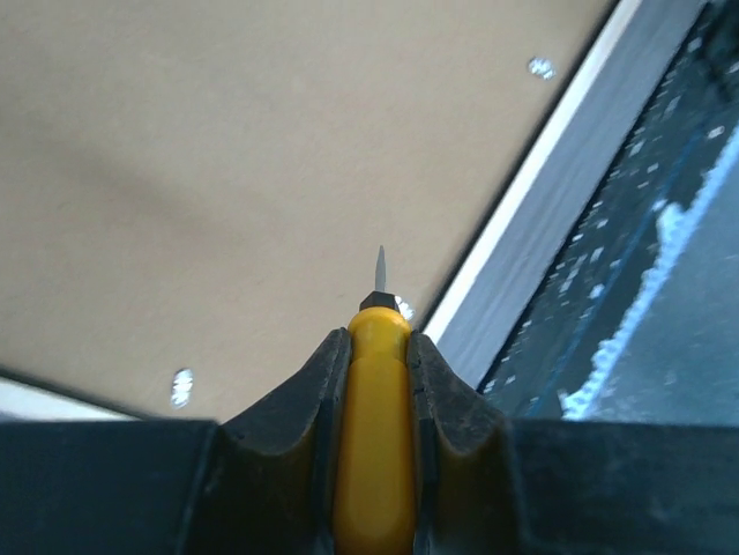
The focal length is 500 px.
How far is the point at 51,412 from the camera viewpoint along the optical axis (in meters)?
0.249

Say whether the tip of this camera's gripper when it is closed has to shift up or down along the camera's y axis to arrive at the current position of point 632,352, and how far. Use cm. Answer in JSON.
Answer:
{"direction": "down", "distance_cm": 5.3}

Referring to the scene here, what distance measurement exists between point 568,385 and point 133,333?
357 millimetres

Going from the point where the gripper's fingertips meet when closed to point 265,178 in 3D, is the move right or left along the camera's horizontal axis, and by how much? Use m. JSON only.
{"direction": "left", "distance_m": 0.059}

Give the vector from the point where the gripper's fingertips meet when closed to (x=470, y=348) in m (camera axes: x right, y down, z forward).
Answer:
(0.076, 0.036, 0.234)

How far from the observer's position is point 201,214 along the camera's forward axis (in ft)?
0.873

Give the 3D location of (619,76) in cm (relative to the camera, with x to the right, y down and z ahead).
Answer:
(19.1, -15.3, 37.4)

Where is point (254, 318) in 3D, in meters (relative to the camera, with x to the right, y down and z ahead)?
(-0.067, 0.024, 0.294)

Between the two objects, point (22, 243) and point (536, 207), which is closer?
point (22, 243)

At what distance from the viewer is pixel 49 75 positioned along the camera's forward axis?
223 millimetres

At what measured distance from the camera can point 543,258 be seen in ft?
1.284

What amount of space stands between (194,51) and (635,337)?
0.437 metres

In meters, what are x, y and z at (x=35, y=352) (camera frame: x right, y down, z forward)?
(-0.168, 0.038, 0.254)

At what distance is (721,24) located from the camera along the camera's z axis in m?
0.398

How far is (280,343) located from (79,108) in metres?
0.160

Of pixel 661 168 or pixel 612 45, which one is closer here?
pixel 612 45

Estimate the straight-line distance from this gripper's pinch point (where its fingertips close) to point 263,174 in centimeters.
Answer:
15.7

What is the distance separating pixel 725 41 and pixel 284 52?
0.376 m

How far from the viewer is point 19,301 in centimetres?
24.6

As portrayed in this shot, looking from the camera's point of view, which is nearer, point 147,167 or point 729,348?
point 147,167

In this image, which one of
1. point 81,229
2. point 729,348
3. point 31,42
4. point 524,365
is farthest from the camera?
point 729,348

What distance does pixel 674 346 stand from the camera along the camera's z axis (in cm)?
49.7

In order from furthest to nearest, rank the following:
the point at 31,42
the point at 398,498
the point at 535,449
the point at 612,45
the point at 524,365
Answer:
the point at 524,365
the point at 612,45
the point at 31,42
the point at 398,498
the point at 535,449

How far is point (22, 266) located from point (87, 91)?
8.8 cm

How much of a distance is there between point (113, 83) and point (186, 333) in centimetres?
13.0

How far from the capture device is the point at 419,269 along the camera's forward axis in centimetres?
33.5

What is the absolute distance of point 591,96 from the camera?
1.207 ft
